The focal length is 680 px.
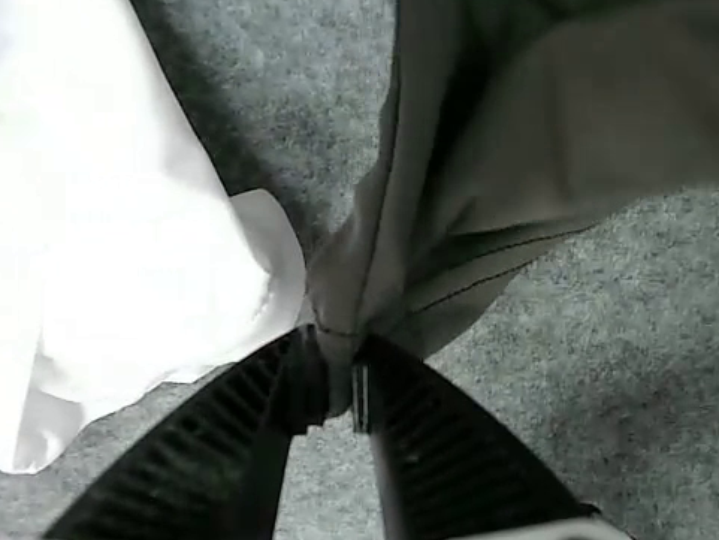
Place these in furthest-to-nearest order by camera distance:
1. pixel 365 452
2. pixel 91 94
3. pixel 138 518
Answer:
pixel 365 452, pixel 91 94, pixel 138 518

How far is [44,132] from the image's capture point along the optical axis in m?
0.169

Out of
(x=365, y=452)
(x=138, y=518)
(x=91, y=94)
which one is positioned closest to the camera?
(x=138, y=518)

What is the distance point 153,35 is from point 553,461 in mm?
189

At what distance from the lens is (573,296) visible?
0.702 ft

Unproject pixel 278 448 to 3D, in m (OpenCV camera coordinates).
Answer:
(-0.013, 0.028, 0.110)

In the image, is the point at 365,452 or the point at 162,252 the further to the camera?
the point at 365,452

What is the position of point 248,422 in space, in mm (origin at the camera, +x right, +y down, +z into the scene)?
(-17, 23, 104)

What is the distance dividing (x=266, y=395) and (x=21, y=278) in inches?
4.19

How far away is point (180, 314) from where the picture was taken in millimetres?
180

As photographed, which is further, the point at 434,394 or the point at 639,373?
the point at 639,373

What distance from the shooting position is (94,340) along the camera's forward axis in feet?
0.633

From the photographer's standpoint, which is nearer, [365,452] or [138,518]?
[138,518]

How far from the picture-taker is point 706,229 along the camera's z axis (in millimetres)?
204

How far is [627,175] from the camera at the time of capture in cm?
18.3

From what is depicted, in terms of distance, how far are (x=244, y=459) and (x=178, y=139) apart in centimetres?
9.5

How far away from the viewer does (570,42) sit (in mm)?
171

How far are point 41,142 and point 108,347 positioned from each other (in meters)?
0.060

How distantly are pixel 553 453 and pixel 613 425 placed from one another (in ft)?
0.074

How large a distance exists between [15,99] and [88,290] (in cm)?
5.2

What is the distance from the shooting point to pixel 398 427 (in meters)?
0.103

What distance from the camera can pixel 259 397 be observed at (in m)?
0.110

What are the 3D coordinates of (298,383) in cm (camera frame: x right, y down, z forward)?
(-1.1, 2.0, 12.0)
